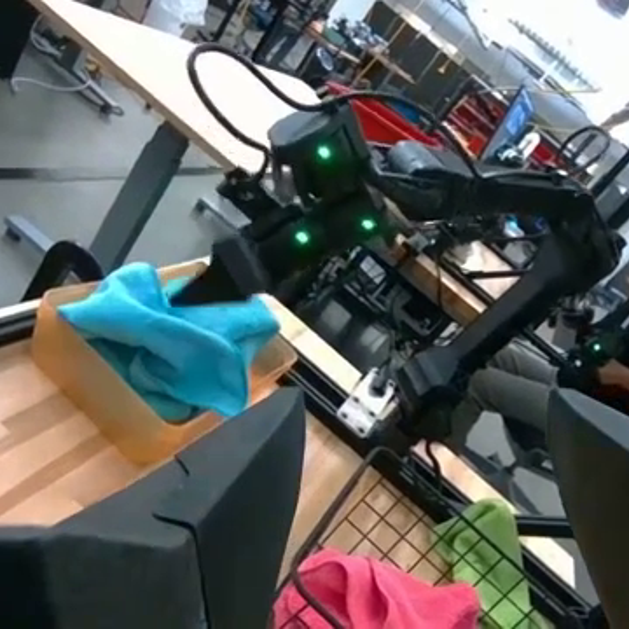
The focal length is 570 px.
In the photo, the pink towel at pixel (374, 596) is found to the left of the gripper.
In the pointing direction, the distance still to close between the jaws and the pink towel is 27 cm.
